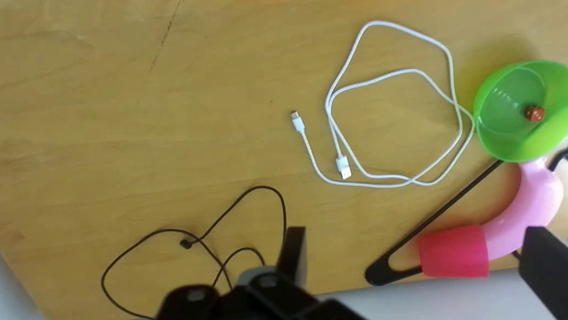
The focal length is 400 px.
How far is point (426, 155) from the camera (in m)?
0.52
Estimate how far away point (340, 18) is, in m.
0.43
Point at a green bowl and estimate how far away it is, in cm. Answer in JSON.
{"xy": [541, 83], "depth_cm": 48.2}
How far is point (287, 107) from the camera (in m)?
0.47
